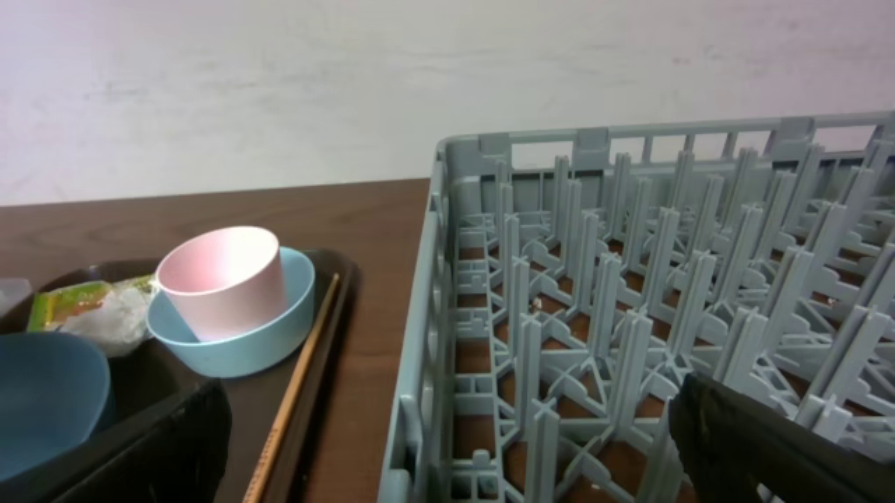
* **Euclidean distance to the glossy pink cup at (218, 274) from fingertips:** 279 mm
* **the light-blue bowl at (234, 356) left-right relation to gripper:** Left
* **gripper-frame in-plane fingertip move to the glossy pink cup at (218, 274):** Left: 162 mm, then down: 79 mm
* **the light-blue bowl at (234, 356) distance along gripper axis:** 166 mm
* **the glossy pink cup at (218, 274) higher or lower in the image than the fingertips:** Higher
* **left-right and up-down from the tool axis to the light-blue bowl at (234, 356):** Left: 138 mm, then down: 115 mm
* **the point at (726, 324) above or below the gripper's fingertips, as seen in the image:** Above
